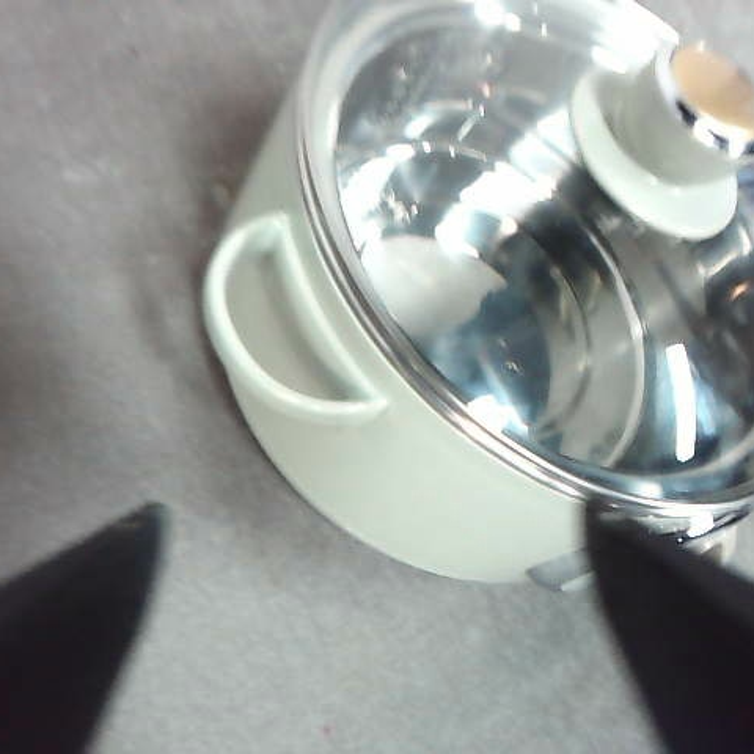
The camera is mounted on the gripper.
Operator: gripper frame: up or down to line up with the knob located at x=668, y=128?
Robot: Move the gripper up.
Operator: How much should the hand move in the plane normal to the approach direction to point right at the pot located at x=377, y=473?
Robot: It's 0.2cm to the right and 4.5cm down.
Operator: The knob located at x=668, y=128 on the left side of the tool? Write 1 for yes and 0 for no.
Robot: 0
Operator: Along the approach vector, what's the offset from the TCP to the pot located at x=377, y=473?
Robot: 10.2cm from the fingertips.
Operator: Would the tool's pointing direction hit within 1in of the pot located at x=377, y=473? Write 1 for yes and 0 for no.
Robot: 0
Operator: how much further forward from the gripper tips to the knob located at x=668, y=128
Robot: About 11.0cm along the axis.
